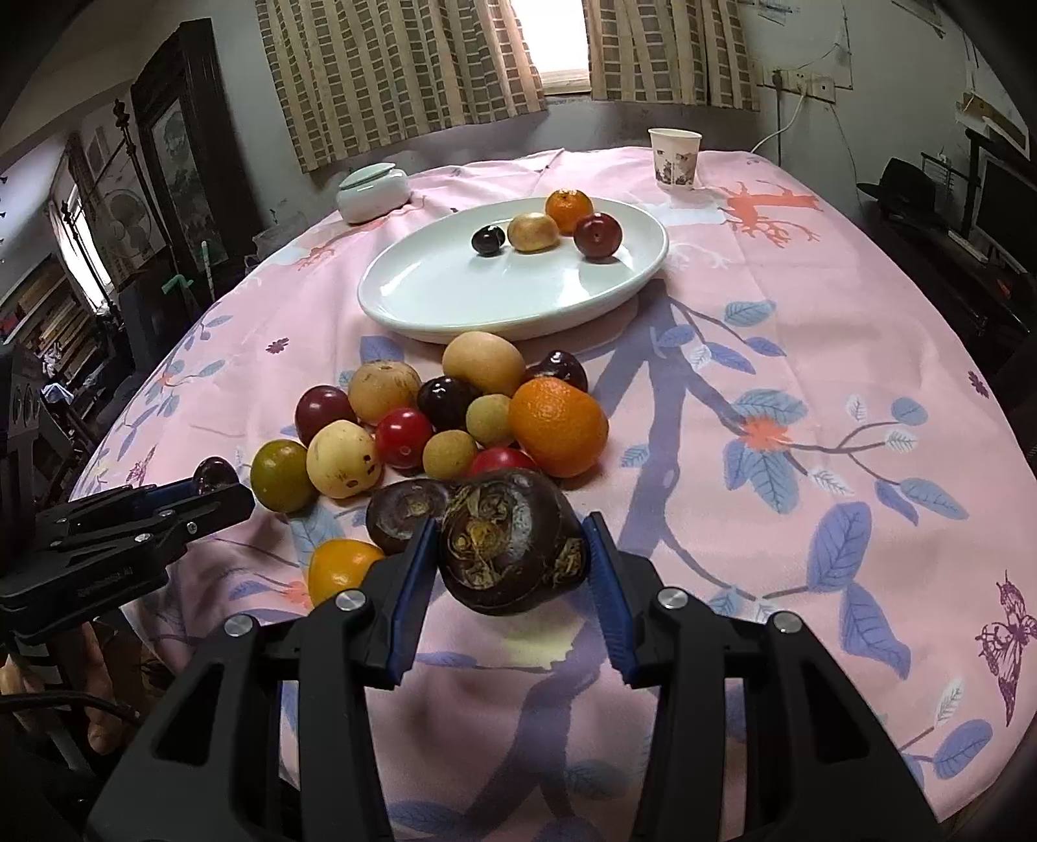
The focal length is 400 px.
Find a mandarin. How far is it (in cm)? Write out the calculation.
Location: (559, 425)
Edge pixels: (523, 384), (593, 463)
Size in the image = √((593 − 523)² + (463 − 384)²) = 106 px
Physical size ≈ 4.5 cm
Distance = focal length × physical size ÷ size in the image = 400 × 4.5 ÷ 106 = 17.0 cm
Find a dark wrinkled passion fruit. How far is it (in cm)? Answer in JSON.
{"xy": [512, 548], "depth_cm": 10.0}
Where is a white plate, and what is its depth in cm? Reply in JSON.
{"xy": [426, 287], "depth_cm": 33.2}
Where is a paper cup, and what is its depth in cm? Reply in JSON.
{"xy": [675, 147], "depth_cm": 39.0}
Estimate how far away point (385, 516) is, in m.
0.156
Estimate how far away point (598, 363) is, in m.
0.231
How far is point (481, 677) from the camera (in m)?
0.112
